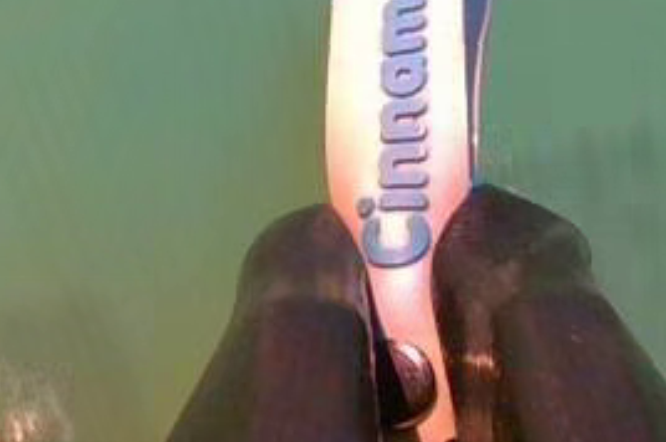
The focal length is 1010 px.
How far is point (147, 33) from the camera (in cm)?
15.2
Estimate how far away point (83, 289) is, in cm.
17.1
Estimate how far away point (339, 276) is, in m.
0.085
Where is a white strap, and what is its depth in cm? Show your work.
Location: (408, 13)
Opposite edges: (332, 200), (456, 207)
Size in the image = sqrt((456 - 332)^2 + (207 - 200)^2) = 124 px
Physical size ≈ 1.2 cm
Depth = focal length * physical size / size in the image = 1010 * 1.2 / 124 = 9.8 cm
